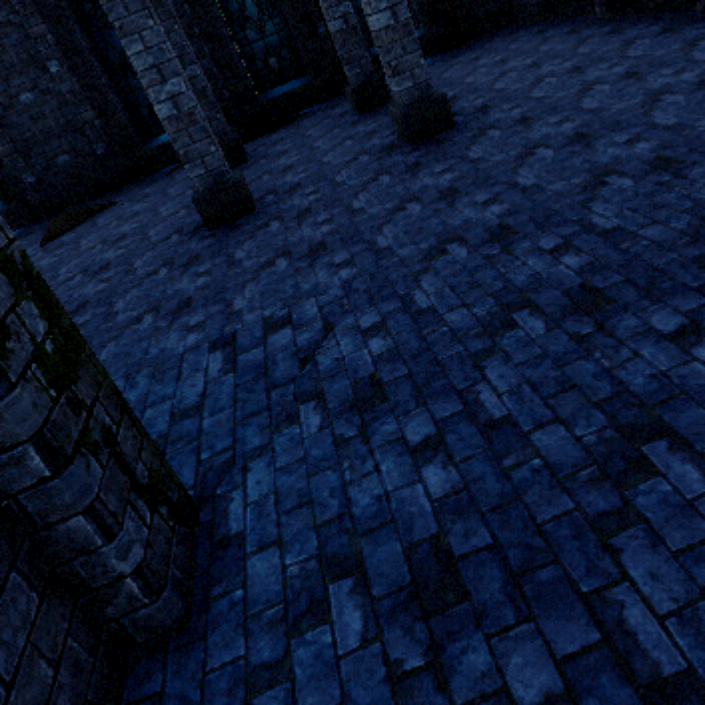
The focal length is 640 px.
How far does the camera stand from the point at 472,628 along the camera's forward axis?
242 cm

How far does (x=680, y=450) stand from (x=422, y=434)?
1.28 m

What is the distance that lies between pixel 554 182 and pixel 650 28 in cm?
588

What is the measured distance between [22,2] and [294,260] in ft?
38.6

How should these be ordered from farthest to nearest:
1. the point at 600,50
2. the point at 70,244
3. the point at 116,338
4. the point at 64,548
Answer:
the point at 70,244
the point at 600,50
the point at 116,338
the point at 64,548

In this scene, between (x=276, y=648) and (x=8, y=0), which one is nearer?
(x=276, y=648)

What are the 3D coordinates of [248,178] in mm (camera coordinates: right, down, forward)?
(-1774, -3031, 11018)

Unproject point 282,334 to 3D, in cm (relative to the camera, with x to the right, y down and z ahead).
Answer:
(-56, -16, 525)

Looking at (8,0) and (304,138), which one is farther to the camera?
(8,0)

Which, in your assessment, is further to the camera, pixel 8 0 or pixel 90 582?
pixel 8 0

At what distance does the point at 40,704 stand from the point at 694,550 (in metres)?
2.37

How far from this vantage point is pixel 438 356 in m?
4.05

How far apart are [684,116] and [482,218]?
2.31 metres

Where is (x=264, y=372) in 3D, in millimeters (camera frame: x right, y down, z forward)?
(-645, 136, 4829)

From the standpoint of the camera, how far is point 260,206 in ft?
29.6

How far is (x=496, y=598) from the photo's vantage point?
248 cm

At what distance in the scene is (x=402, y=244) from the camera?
19.2 ft

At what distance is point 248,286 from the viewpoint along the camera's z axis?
6443mm

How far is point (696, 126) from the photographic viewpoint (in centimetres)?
559

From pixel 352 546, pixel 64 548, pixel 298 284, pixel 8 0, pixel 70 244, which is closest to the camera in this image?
pixel 64 548

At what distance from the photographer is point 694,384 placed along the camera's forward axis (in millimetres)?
2984

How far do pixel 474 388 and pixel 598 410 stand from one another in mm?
740

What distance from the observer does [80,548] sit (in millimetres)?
2674
